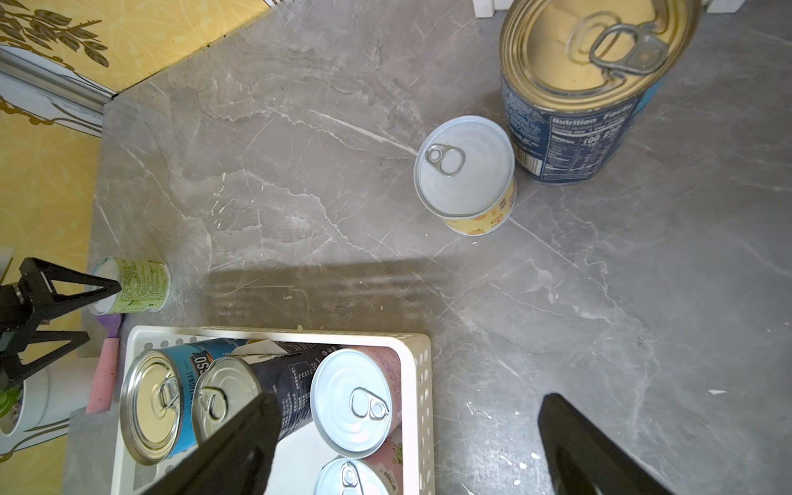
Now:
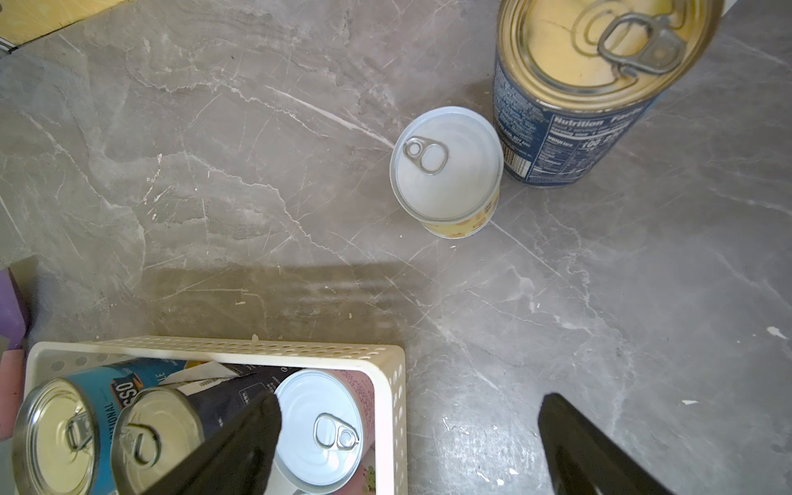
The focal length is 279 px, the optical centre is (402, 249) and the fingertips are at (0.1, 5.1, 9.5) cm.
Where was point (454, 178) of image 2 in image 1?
[470, 178]
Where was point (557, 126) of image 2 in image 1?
[556, 126]
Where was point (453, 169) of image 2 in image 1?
[469, 170]
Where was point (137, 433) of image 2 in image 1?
[212, 394]
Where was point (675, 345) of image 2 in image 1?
[699, 334]
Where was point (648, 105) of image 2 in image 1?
[638, 102]
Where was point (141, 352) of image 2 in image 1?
[212, 333]
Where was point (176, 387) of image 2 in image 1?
[241, 357]
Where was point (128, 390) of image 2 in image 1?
[203, 363]
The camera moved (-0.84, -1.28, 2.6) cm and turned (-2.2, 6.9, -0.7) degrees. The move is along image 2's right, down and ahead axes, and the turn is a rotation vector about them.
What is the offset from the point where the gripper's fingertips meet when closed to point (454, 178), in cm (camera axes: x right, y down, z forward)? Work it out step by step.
Same point in image 1: (470, 178)
Lens distortion: small
Without the rotation = (470, 178) rotated by (2.2, -6.9, 0.7) degrees = (437, 169)
Parallax in x = 437 - 454 = -17 px
Pixels from centre = 437 - 402 = 35 px
Depth = (focal length · move right - pixels from centre · move ahead) / parallax = (279 · (-0.84) - 35 · 2.6) / (-17) = (-234.36 - 91) / (-17) = -325.36 / (-17) = 19.1 cm
Right of the camera ≈ 3.5 cm
Down from the camera ≈ -4.5 cm
From the fingertips = (right, down, depth) - fingertips = (3.5, -4.5, 19.1) - (0.1, 5.1, 9.5) = (3.4, -9.6, 9.6) cm
Between the fingers? no
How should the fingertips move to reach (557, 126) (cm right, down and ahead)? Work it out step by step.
Same point in image 1: (556, 126)
Lens distortion: small
Without the rotation = (556, 126) rotated by (2.2, -6.9, 0.7) degrees = (518, 122)
Parallax in x = 518 - 557 = -39 px
Pixels from centre = 518 - 402 = 116 px
Depth = (focal length · move right - pixels from centre · move ahead) / parallax = (279 · (-0.84) - 116 · 2.6) / (-39) = (-234.36 - 301.6) / (-39) = -535.96 / (-39) = 13.7 cm
Right of the camera ≈ 7.6 cm
Down from the camera ≈ -5.6 cm
From the fingertips = (right, down, depth) - fingertips = (7.6, -5.6, 13.7) - (0.1, 5.1, 9.5) = (7.5, -10.7, 4.2) cm
Between the fingers? no
